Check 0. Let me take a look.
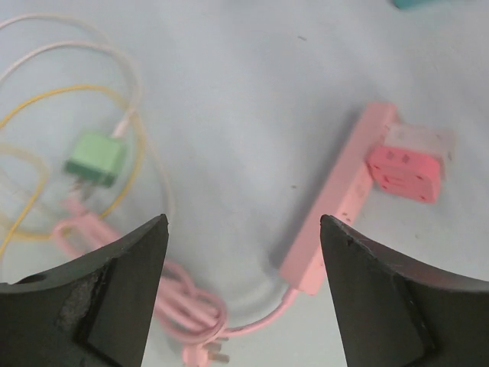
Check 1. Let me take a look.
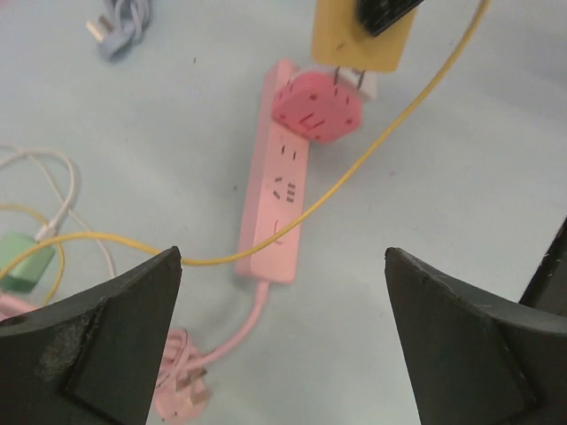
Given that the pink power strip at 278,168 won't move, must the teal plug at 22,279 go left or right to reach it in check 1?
Right.
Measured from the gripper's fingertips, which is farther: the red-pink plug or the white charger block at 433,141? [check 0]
The white charger block.
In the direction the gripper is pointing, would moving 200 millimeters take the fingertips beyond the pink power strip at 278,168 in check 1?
Yes.
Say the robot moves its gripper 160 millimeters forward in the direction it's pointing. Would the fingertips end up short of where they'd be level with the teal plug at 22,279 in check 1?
No.
